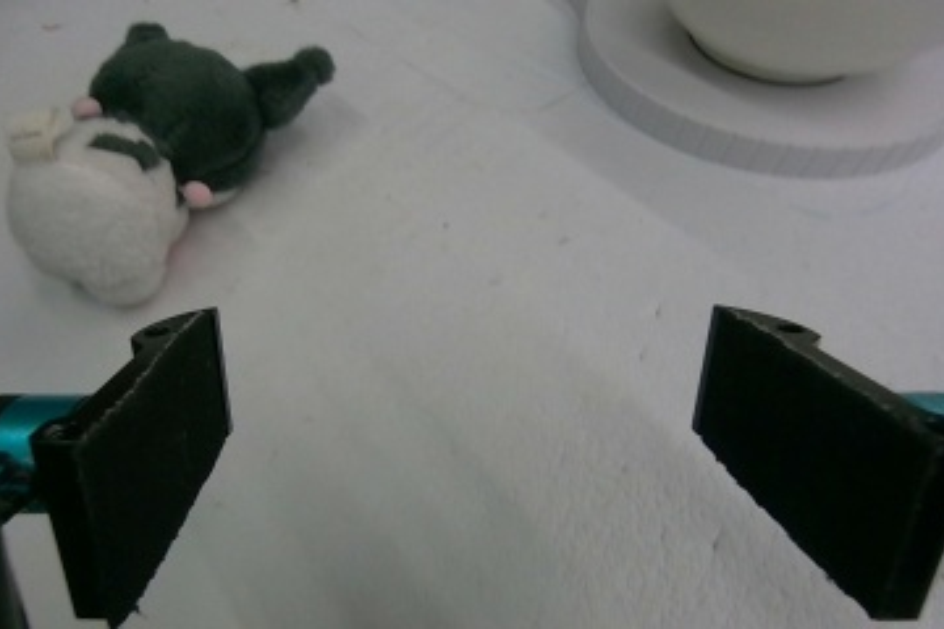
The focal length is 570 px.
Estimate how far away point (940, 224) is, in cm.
21.2
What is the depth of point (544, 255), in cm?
20.9
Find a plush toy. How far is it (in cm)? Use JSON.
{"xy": [129, 161], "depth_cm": 17.4}
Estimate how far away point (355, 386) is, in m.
0.180
